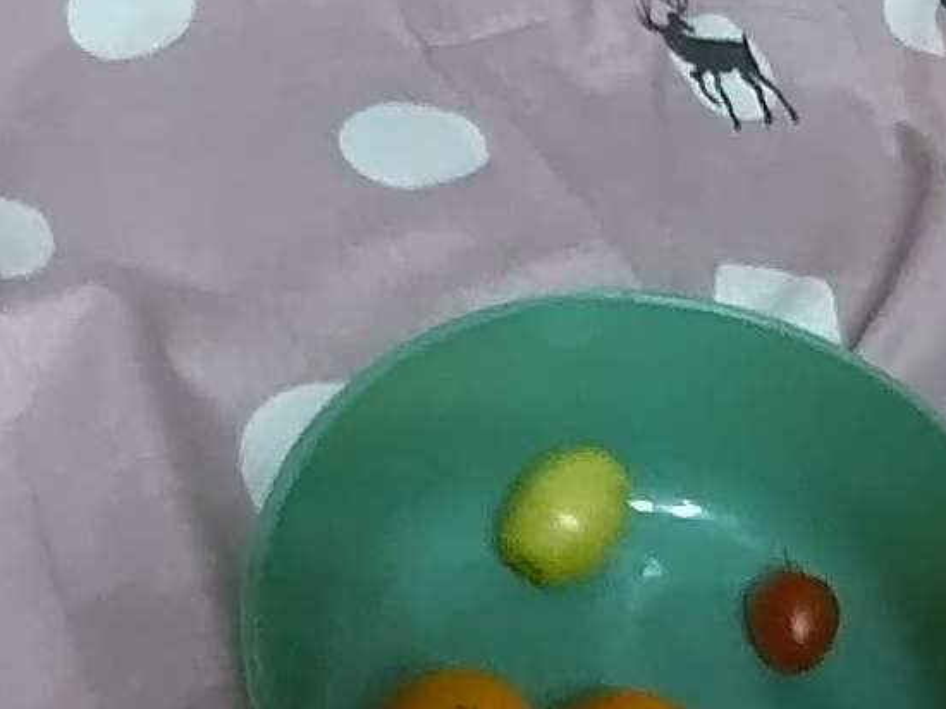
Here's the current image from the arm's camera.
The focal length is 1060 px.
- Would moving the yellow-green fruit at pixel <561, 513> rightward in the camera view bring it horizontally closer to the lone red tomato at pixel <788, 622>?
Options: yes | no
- yes
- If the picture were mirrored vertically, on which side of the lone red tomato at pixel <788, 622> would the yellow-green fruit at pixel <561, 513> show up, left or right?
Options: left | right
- left
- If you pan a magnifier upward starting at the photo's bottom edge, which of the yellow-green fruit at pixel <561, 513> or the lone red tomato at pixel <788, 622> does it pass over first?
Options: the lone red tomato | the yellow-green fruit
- the lone red tomato
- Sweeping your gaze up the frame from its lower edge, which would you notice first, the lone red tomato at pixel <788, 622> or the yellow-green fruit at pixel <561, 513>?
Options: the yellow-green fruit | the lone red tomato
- the lone red tomato
